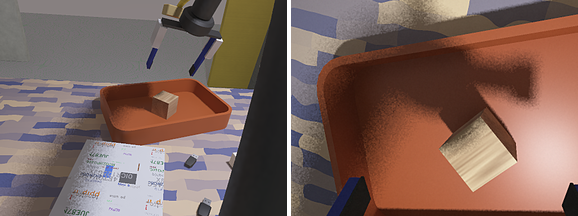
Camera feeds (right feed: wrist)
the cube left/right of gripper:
Right
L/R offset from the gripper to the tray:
69 mm right
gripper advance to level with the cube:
61 mm
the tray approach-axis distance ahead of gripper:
109 mm
